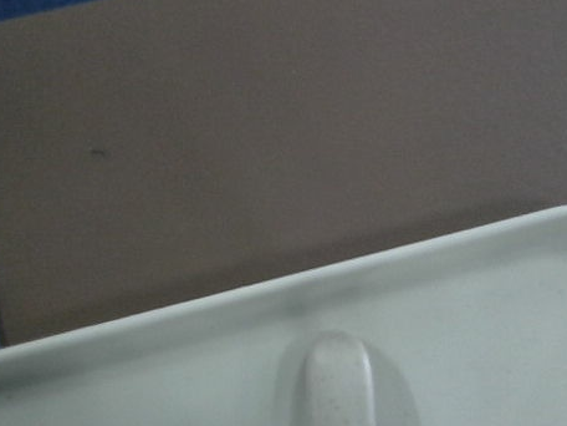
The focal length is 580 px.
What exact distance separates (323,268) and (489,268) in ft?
0.160

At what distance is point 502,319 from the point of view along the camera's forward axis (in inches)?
6.40

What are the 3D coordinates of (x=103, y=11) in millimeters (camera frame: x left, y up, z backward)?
(53, 59, -177)

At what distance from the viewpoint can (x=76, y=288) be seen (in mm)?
165

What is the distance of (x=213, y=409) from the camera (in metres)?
0.159

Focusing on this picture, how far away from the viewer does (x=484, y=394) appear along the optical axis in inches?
6.28

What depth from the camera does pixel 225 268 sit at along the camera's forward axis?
166 mm

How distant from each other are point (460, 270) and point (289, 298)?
0.050m

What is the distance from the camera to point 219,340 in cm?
16.2

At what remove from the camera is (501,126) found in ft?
0.566

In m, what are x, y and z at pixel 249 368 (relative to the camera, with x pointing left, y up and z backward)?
(0.009, -0.043, -0.161)

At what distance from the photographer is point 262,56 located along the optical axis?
17.5cm

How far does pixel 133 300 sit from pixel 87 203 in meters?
0.031

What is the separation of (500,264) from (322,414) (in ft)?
0.218

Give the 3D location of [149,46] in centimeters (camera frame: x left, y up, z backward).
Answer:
(3.9, 4.9, -17.6)

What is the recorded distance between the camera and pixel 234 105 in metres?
0.173

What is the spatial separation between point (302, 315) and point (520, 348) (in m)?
0.063

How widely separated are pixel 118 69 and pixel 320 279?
8.5 centimetres
